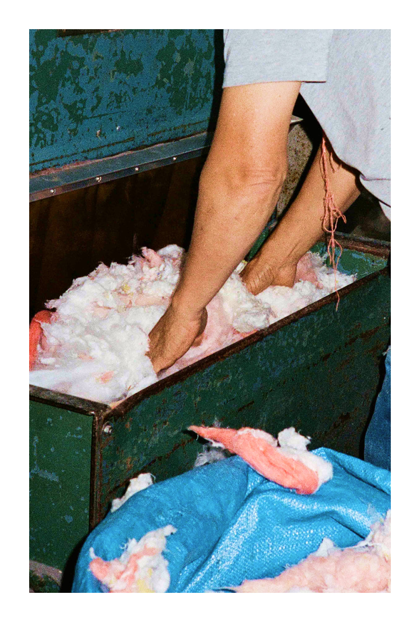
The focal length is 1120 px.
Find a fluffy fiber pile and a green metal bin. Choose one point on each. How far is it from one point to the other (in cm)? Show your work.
Fluffy fiber pile: pixel (131, 311), depth ≈ 213.6 cm
Green metal bin: pixel (207, 392), depth ≈ 188.9 cm
Gap across the image ≈ 19.8 cm
Depth gap = 213.6 - 188.9 = 24.7 cm
Distance = sqrt(gap across the image^2 + depth gap^2) = sqrt(19.8^2 + 24.7^2) = 31.7 cm
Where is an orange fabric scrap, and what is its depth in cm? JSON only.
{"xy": [266, 456], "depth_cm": 178.1}
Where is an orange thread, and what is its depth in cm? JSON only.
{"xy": [330, 217], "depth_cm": 222.8}
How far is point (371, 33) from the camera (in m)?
1.689
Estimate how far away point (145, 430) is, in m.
1.774
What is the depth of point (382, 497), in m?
1.781
